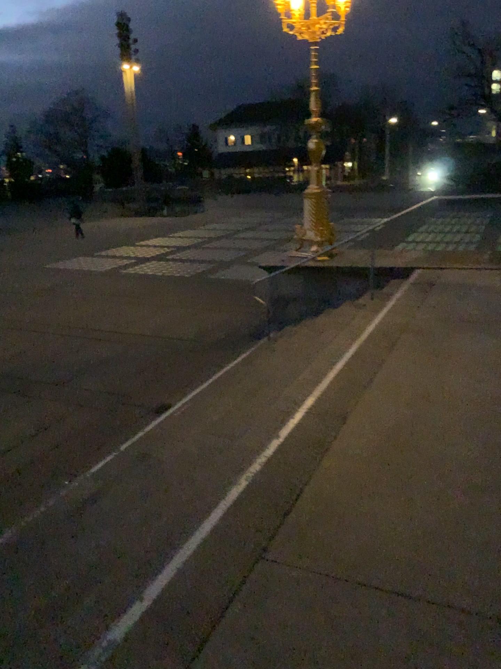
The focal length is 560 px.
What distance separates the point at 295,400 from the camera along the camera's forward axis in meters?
3.84

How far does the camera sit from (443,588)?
2006 millimetres

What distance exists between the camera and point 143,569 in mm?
2312

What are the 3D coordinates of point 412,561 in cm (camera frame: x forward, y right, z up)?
(214, 63, -90)

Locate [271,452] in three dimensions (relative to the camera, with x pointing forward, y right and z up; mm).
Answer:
(3012, 119, -676)

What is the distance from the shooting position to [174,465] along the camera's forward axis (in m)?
3.59

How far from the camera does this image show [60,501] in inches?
160

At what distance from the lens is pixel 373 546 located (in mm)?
2242

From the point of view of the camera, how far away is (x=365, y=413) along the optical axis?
11.2 feet

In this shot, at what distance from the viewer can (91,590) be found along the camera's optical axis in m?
2.31

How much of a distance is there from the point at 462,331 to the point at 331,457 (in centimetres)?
228

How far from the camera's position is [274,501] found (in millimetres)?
2580

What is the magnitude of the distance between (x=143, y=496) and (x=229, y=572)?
1.25 m

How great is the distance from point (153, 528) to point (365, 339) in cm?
265

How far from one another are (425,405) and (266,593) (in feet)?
5.94

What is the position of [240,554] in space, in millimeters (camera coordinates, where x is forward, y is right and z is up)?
(2252, -38, -917)

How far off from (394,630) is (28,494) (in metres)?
3.71
